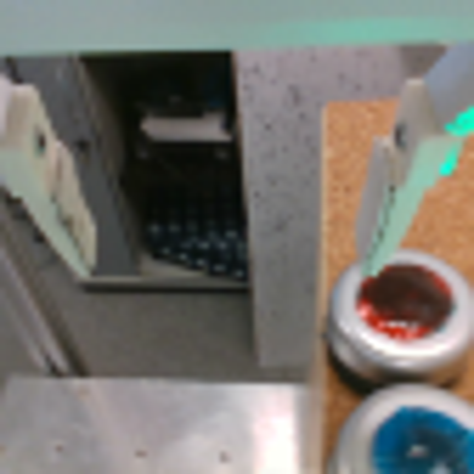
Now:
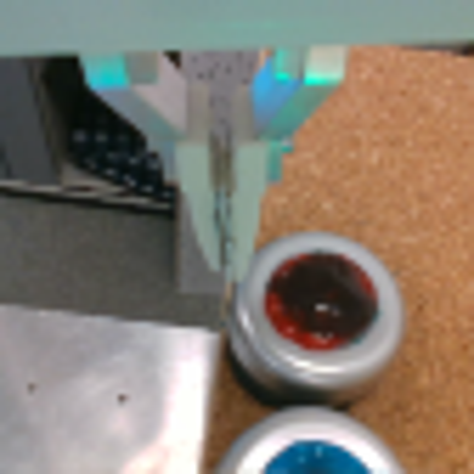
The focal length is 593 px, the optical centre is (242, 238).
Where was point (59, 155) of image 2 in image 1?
[137, 247]
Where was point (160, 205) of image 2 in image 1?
[234, 284]
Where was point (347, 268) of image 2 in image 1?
[422, 273]
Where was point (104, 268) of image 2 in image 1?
[186, 349]
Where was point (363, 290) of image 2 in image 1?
[441, 289]
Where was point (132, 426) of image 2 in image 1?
out of view
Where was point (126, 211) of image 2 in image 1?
[202, 293]
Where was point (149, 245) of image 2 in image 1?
[227, 323]
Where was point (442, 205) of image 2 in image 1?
out of view
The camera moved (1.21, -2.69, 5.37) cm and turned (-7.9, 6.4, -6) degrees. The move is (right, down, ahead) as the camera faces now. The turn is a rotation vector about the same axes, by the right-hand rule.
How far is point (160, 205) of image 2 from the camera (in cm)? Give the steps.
In image 1: (234, 284)
Lens distortion: small
With the camera's turn undone = (234, 284) rotated by (7.9, -6.4, 6) degrees = (167, 198)
Parallax in x = 167 - 160 = 7 px, too small to triangulate
Depth by eye: about 177.2 cm
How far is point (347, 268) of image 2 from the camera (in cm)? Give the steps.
In image 1: (422, 273)
Lens distortion: small
With the camera's turn undone = (422, 273) rotated by (7.9, -6.4, 6) degrees = (351, 206)
Parallax in y = 206 - 268 = -62 px
Pixels from centre = 206 - 238 = -32 px
Depth = (focal length * move down - pixels from centre * move ahead) / parallax = (593 * (-2.69) - (-32) * 5.37) / (-62) = (-1595.17 - (-171.84)) / (-62) = -1423.33 / (-62) = 23.0 cm
